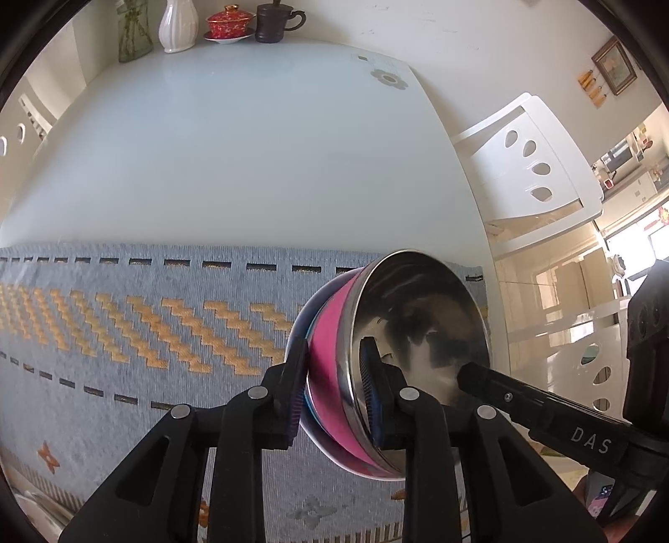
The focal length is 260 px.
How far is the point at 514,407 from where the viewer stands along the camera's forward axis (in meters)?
0.091

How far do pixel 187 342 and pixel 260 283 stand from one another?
78 millimetres

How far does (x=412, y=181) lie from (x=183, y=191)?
10.46 inches

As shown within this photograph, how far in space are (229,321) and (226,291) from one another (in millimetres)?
25

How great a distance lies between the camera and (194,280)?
19.3cm

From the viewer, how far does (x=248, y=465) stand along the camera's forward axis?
46 mm

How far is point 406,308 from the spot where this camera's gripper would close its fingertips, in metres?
0.050

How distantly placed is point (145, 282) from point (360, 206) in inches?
8.71

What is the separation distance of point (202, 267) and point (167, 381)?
10.0 cm

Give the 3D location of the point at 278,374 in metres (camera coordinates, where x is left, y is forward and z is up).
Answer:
(0.019, 0.087, -0.034)

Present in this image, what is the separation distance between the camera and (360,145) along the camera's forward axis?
0.297m

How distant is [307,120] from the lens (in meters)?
0.289

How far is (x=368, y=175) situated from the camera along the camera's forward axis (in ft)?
0.923

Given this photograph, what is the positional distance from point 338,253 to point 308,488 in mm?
211

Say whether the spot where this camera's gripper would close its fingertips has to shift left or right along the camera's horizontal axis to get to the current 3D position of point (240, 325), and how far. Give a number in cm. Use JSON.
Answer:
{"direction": "left", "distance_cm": 7.2}

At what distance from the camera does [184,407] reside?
0.063 meters

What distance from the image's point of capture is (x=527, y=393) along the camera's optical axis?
0.086 m

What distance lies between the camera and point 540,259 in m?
0.388

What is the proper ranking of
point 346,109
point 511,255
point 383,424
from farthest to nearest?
point 511,255
point 346,109
point 383,424

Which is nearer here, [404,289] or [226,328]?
[404,289]

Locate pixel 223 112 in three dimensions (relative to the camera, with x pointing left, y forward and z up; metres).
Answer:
(0.140, 0.261, 0.215)

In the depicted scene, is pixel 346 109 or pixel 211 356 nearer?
pixel 211 356

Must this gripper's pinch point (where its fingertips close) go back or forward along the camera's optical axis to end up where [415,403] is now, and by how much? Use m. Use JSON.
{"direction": "back", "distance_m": 0.062}

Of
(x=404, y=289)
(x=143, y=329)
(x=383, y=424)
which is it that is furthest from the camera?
(x=143, y=329)

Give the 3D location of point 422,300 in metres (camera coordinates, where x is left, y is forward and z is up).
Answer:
(-0.054, 0.147, -0.013)

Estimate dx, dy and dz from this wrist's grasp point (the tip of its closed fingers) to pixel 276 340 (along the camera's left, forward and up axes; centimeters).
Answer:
(4.4, 6.6, -1.4)

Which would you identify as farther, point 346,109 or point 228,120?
point 346,109
